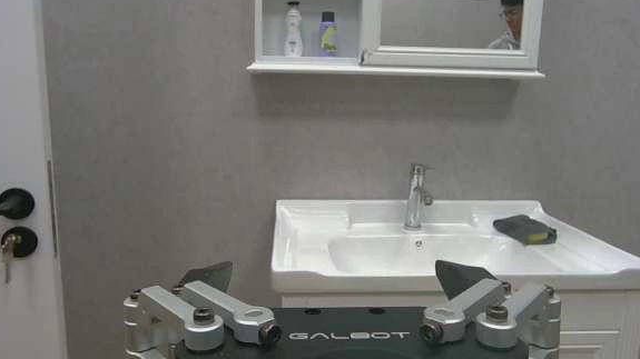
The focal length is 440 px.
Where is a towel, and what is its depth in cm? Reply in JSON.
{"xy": [525, 228], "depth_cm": 110.6}
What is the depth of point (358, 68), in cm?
105.0
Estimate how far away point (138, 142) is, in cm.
114.9
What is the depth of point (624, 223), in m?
1.283
